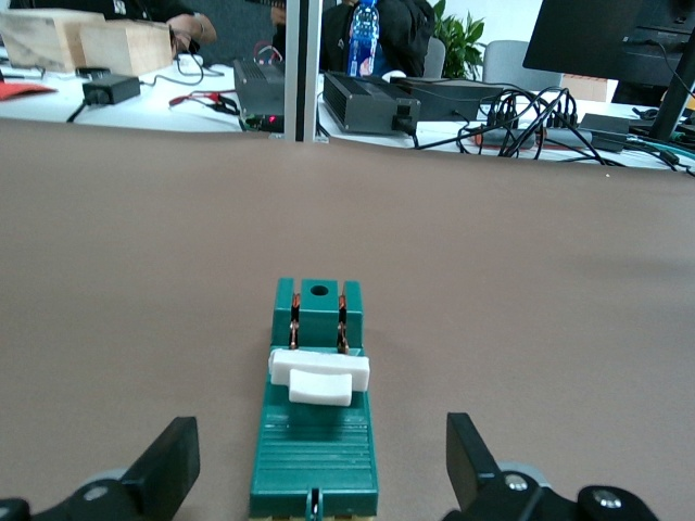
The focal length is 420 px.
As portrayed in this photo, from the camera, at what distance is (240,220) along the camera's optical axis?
14.00 inches

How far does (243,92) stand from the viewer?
65.6 centimetres

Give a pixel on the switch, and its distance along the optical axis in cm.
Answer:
[316,445], 14.8 cm

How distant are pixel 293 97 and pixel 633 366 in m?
0.45

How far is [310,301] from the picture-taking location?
19.2 cm

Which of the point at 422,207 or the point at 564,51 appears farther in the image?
the point at 564,51

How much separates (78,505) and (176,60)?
48.74 inches

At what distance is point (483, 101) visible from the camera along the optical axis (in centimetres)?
81.4

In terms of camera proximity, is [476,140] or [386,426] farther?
[476,140]

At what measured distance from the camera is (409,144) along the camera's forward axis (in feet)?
2.05

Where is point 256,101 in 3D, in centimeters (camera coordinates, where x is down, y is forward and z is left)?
(-25.7, 65.8, 14.8)

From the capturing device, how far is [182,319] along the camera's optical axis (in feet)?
0.79

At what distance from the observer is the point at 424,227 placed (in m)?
0.38

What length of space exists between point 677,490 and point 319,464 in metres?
0.16

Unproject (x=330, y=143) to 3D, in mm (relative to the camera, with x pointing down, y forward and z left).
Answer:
(-159, 552, 27)

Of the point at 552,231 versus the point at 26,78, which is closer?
the point at 552,231

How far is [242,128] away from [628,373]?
0.54m

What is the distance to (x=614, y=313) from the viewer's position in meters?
0.29
